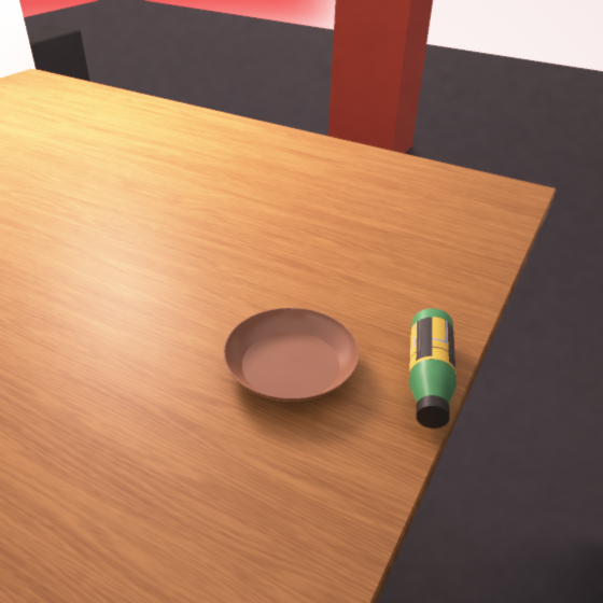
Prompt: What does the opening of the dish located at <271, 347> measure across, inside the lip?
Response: ~14 cm

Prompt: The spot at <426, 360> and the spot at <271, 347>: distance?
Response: ~17 cm

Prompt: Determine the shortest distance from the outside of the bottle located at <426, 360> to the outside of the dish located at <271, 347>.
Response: ~5 cm

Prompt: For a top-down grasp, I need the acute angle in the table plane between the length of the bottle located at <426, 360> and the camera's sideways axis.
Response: ~80°

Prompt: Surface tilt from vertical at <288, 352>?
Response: ~90°

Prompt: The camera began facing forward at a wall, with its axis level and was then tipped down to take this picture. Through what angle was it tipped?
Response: ~37°

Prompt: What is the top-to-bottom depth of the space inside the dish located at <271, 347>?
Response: ~2 cm

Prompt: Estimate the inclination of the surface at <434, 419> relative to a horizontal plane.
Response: ~90°

